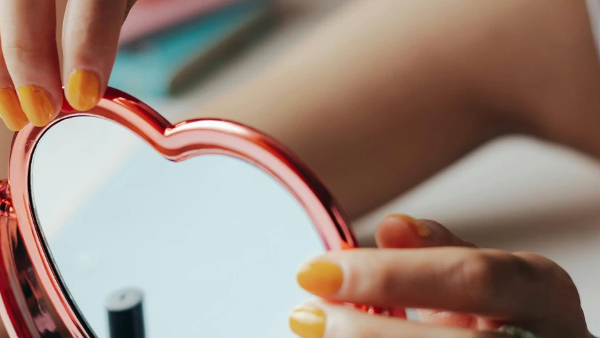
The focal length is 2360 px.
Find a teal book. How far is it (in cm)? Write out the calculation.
Location: (191, 48)
Edge pixels: (114, 86), (273, 7)
Size in pixels = √((273 - 114)² + (86 - 7)²) = 178 px
Real size ≈ 9.4 cm
Distance from the camera = focal length × real size / size in pixels = 2360 × 9.4 / 178 = 124.6 cm
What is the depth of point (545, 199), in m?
1.07
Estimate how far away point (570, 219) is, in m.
1.04
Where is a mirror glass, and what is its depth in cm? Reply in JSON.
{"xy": [177, 267], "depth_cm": 76.6}
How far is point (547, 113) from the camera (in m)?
1.02
